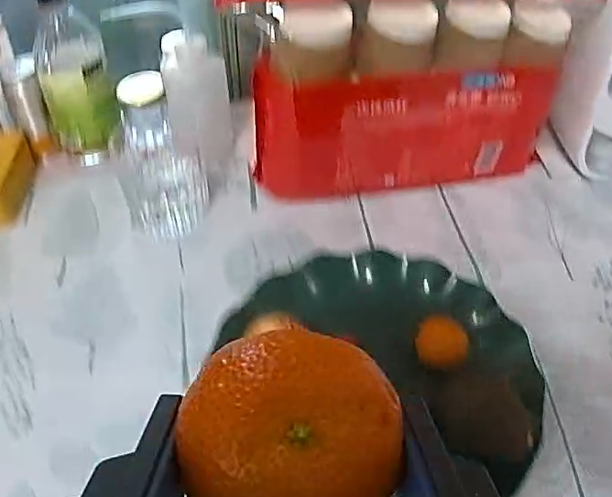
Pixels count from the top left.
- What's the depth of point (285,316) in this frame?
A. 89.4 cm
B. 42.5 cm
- B
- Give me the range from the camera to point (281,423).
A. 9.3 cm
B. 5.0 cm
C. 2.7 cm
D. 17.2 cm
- A
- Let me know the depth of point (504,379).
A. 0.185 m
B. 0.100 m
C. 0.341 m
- C
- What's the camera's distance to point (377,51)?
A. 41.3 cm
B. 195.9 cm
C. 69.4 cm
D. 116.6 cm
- A
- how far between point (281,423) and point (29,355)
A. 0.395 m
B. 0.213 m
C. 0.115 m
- A
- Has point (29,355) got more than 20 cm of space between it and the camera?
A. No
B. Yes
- B
